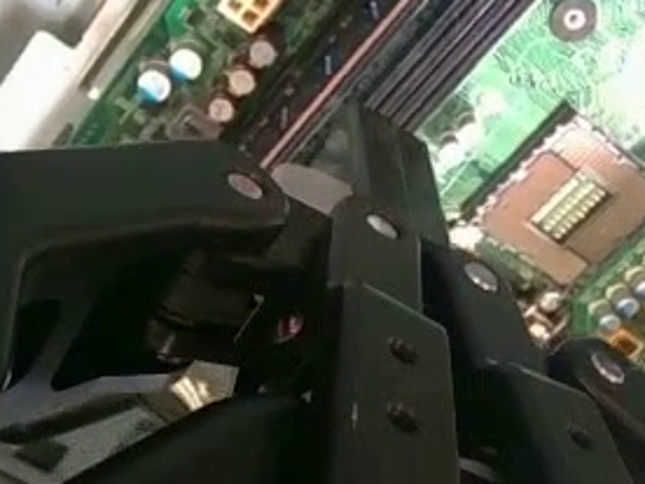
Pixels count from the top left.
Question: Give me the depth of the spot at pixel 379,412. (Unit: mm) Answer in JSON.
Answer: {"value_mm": 84}

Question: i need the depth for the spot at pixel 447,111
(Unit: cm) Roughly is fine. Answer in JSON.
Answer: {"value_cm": 24}

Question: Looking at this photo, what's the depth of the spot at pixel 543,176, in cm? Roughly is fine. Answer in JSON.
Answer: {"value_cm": 25}

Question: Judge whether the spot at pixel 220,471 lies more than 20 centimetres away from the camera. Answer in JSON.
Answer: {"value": false}

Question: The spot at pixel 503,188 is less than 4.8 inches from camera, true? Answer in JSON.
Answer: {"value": false}

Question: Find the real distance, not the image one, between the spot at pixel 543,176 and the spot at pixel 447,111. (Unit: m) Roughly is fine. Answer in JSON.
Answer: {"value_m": 0.03}

